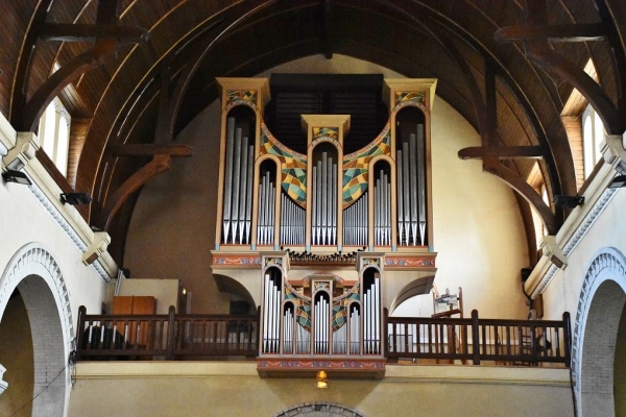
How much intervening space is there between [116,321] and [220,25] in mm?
6288

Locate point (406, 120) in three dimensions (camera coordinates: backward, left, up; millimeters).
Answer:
(-22797, -1939, 1831)

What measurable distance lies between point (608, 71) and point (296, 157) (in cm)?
703

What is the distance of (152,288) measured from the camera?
22062 millimetres

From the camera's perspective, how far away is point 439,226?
78.9 ft

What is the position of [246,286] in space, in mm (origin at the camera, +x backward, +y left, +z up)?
(-21062, 1271, -1491)

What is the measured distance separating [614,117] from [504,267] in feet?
25.8

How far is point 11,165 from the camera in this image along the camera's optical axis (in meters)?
15.8

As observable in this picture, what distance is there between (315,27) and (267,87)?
7.65ft

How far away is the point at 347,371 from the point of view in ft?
62.5

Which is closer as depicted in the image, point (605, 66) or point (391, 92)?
point (605, 66)

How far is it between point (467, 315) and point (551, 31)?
8.32 m

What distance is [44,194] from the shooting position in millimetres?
17531

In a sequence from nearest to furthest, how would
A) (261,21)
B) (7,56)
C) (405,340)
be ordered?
(7,56), (405,340), (261,21)

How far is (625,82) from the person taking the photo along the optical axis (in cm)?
1644

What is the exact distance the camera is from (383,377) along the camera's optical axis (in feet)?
63.8

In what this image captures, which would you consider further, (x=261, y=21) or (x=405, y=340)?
(x=261, y=21)

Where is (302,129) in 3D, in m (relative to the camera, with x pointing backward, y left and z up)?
(-23.41, 0.23, 1.68)

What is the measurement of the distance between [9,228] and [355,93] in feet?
32.4

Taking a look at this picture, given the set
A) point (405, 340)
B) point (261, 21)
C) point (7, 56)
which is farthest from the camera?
point (261, 21)

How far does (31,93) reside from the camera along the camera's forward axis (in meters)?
17.6

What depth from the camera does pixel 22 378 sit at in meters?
20.1

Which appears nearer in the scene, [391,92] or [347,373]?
[347,373]
